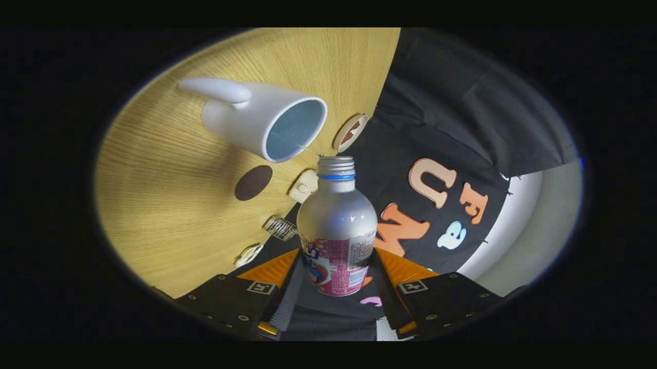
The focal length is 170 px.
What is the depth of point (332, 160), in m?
0.111
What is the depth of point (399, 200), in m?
0.652
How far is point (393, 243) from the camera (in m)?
0.646
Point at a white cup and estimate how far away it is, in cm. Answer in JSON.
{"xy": [267, 120], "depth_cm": 9.9}
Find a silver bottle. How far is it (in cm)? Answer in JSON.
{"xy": [336, 220], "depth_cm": 10.6}
